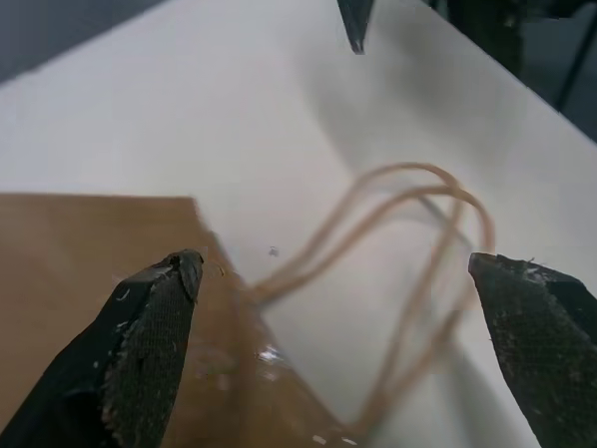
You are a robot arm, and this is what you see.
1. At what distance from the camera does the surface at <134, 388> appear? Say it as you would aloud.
Six centimetres.
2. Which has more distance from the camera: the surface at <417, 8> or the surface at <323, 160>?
The surface at <417, 8>.
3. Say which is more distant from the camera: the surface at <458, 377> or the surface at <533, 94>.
The surface at <533, 94>.
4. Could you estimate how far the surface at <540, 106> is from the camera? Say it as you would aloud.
Nineteen centimetres.
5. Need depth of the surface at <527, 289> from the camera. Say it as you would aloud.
Eight centimetres.
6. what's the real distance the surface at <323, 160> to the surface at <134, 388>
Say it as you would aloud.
Sixteen centimetres.
